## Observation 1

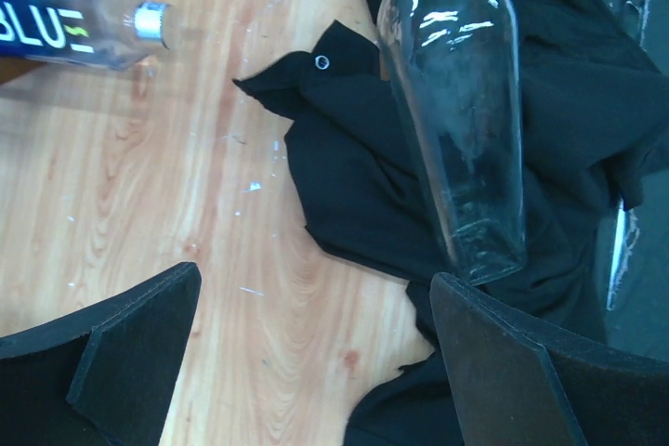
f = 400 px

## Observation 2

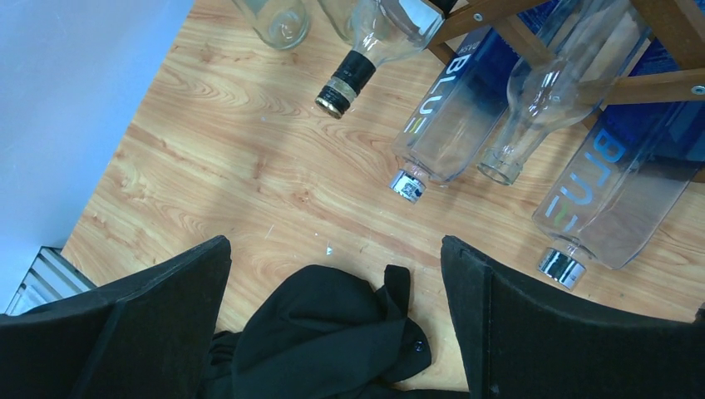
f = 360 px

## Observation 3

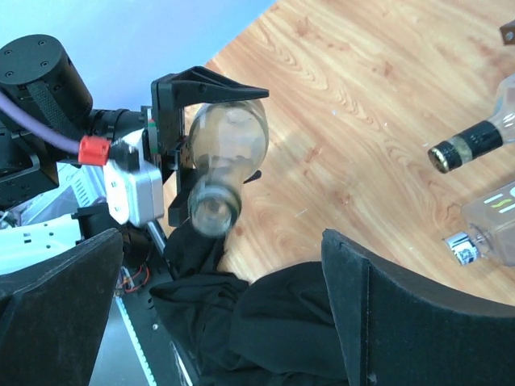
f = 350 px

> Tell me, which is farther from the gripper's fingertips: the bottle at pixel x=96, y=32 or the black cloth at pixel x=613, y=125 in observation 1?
bottle
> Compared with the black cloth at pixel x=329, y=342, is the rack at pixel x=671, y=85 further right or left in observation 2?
right
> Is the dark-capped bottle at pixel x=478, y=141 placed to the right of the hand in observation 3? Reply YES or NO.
YES.
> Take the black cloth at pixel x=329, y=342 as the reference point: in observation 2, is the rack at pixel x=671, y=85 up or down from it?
up
